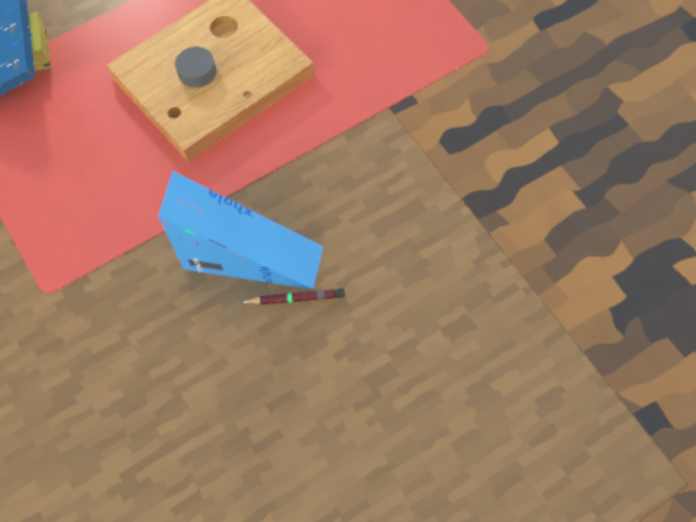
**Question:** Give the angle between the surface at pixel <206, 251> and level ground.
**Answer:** 90°.

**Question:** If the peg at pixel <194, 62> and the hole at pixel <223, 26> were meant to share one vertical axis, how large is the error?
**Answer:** 73 millimeters.

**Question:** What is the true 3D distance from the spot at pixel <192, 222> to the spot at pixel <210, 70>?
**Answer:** 236 millimeters.

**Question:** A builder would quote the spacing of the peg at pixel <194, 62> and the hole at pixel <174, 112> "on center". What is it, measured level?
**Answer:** 61 millimeters.

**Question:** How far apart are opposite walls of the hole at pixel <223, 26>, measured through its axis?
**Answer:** 34 millimeters.

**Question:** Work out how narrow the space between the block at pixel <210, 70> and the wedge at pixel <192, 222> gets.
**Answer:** 86 millimeters.

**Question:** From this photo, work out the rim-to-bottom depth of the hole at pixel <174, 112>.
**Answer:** 18 millimeters.

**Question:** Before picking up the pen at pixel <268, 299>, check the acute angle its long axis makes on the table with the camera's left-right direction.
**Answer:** 4°.

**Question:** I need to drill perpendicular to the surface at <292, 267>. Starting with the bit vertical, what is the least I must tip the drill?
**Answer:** 39°.

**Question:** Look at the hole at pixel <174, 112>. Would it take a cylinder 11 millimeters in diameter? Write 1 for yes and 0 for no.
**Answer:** 1

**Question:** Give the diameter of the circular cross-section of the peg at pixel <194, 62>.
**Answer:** 45 millimeters.

